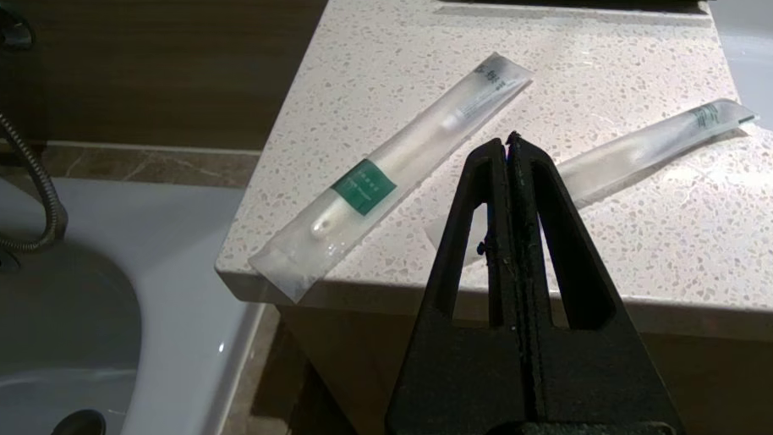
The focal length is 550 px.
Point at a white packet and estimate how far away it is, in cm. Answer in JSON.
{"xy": [301, 253], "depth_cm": 30.2}
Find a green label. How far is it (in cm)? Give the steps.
Location: (364, 185)
Endpoints: (347, 202), (380, 171)
Size in pixels = √((380 - 347)² + (202 - 171)²) = 45 px
True size ≈ 2.6 cm
Depth = focal length × true size / size in pixels = 550 × 2.6 / 45 = 31.8 cm
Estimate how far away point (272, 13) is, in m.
0.53
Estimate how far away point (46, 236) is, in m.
0.59
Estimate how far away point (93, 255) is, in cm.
60.5
